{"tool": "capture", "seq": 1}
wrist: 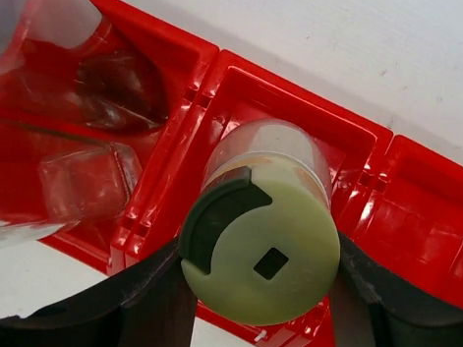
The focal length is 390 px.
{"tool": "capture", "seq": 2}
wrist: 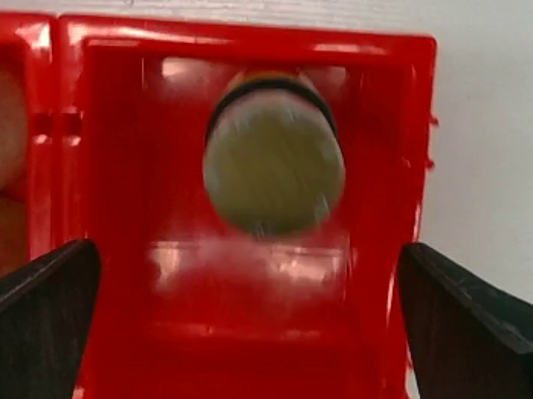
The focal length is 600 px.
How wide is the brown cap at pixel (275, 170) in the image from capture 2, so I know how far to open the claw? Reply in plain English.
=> Close to 27 mm.
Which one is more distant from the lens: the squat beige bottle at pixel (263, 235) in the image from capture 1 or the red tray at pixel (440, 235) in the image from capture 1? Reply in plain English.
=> I'd go with the red tray.
